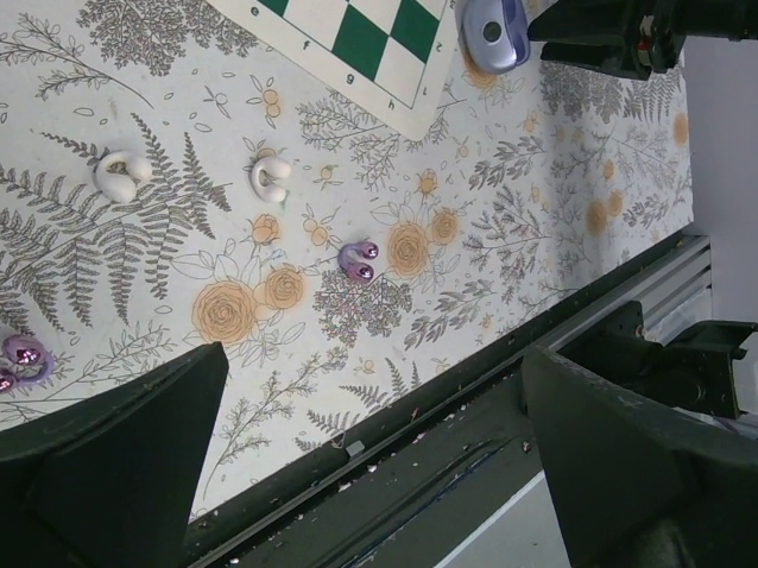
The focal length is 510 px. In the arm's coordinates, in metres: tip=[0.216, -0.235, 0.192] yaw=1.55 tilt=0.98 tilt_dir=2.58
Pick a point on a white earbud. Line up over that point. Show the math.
White earbud: pixel (119, 184)
Going straight down, the gripper lands at: (184, 303)
Gap right in the picture: about -0.034 m
Gap up in the picture: about 0.063 m
Picture right, in the arm's axes = (cos(yaw), sin(yaw)) = (cos(1.55), sin(1.55)) = (0.021, 1.000)
Picture up, in the arm's axes = (-sin(yaw), cos(yaw)) = (-1.000, 0.021)
Move = gap right * picture right + gap up * picture up = -0.034 * (0.021, 1.000) + 0.063 * (-1.000, 0.021) = (-0.064, -0.033) m
Goal = tip + move = (0.216, -0.235) + (-0.064, -0.033) = (0.152, -0.268) m
Distance to move = sqrt((-0.064)^2 + (-0.033)^2) = 0.072 m
Lined up already (within 0.02 m)? 0.072 >= 0.02, so no
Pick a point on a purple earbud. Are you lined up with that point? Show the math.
Purple earbud: pixel (25, 351)
Going straight down, the gripper lands at: (184, 303)
Gap right in the picture: about -0.077 m
Gap up in the picture: about -0.017 m
Picture right, in the arm's axes = (cos(yaw), sin(yaw)) = (cos(1.55), sin(1.55)) = (0.021, 1.000)
Picture up, in the arm's axes = (-sin(yaw), cos(yaw)) = (-1.000, 0.021)
Move = gap right * picture right + gap up * picture up = -0.077 * (0.021, 1.000) + (-0.017) * (-1.000, 0.021) = (0.015, -0.077) m
Goal = tip + move = (0.216, -0.235) + (0.015, -0.077) = (0.231, -0.312) m
Distance to move = sqrt(0.015^2 + (-0.077)^2) = 0.078 m
Lined up (within 0.02 m)? 0.078 >= 0.02, so no
